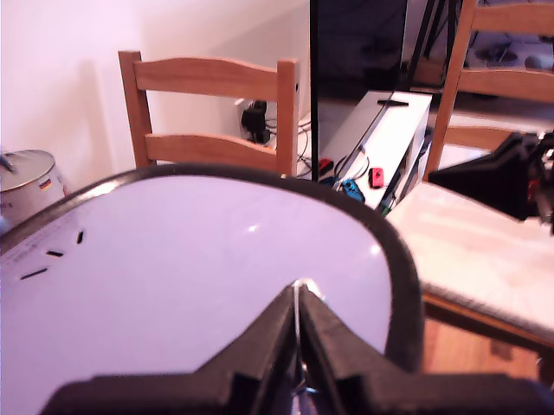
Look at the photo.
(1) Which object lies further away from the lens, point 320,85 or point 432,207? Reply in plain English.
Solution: Point 432,207 is deeper.
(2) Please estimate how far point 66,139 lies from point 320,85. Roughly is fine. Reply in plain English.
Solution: Straight line: 47cm.
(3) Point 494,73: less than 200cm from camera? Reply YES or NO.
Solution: YES
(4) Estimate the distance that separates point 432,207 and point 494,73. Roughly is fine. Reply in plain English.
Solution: 32cm
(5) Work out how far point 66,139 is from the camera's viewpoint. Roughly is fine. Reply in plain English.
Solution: 63cm.
